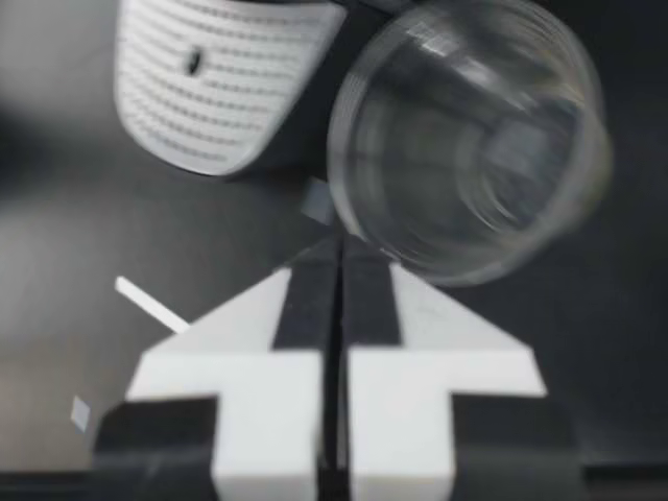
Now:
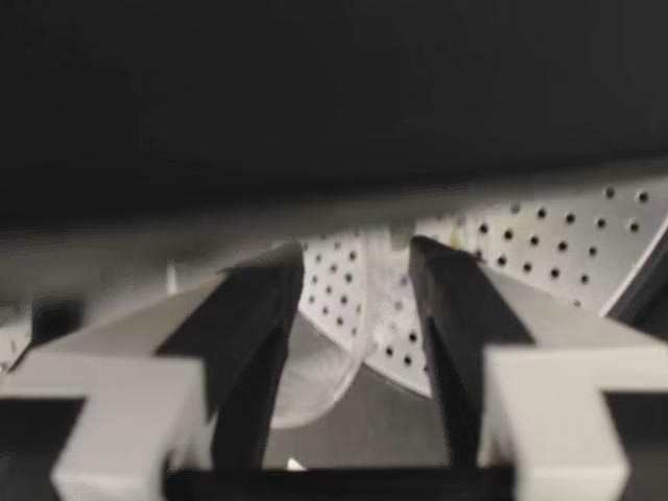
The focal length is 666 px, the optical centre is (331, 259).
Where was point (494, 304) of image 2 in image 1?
on the gripper
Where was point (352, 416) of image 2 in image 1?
[158, 229]
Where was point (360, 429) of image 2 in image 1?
[163, 238]
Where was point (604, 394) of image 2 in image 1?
on the gripper
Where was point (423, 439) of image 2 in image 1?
[200, 234]
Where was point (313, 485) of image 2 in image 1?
on the gripper
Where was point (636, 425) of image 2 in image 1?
on the gripper
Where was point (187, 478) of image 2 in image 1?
on the gripper
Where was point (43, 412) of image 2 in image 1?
on the gripper
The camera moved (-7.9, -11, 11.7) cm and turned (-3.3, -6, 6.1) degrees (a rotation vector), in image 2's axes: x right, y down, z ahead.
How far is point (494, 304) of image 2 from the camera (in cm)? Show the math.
Same point in image 1: it moves with the camera, so can't triangulate
Depth by eye ~ 7.8 cm
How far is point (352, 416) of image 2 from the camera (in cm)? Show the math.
Same point in image 1: (158, 229)
Lens distortion: small
With the camera's turn undone = (158, 229) rotated by (3.3, 6, -6.1) degrees = (226, 206)
Shift in y = 206 - 416 = -210 px
Pixels from centre = 206 - 259 = -53 px
Depth = (focal length * move down - pixels from centre * move ahead) / shift = (666 * (-11) - (-53) * 11.7) / (-210) = (-7326 - (-620.1)) / (-210) = -6705.9 / (-210) = 31.9 cm
